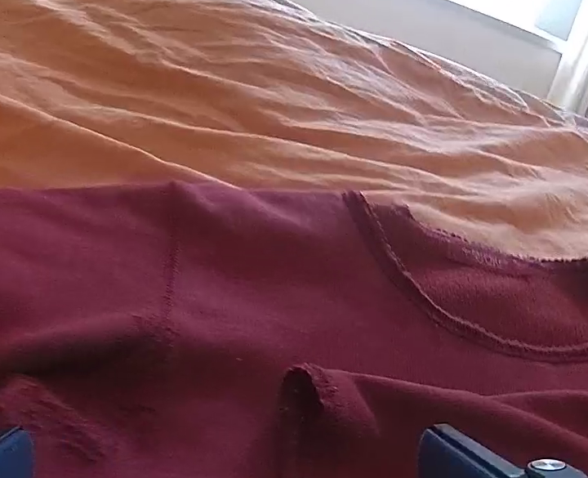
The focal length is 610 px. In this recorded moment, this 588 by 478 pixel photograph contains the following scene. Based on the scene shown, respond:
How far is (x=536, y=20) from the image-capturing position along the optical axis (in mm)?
3027

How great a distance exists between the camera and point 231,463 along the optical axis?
0.188 m

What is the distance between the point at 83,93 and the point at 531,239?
0.330 m

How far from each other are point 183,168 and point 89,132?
0.061 metres

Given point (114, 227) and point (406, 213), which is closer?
point (114, 227)

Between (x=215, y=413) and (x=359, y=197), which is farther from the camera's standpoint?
(x=359, y=197)

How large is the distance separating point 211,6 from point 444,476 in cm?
49.1

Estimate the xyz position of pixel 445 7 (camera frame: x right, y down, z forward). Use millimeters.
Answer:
(689, -1028, 2541)

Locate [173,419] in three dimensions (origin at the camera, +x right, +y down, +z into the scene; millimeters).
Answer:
(-39, 60, 195)

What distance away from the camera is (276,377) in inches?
8.93

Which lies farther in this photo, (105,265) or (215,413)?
(105,265)

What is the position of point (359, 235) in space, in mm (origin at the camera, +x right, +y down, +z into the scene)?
(34, -2, 315)

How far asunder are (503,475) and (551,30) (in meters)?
3.330

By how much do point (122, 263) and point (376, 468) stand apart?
0.132 m

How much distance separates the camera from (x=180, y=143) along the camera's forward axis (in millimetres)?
386

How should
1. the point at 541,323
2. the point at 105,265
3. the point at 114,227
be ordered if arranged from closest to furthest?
the point at 105,265, the point at 114,227, the point at 541,323

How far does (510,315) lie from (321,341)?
0.118 m

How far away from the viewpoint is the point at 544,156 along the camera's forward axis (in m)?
0.602

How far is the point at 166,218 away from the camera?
0.290 meters

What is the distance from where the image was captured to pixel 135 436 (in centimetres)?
18.1

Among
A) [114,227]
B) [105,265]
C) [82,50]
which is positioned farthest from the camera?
[82,50]

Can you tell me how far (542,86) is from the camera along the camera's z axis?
8.784ft

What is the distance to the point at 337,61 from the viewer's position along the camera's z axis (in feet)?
1.824
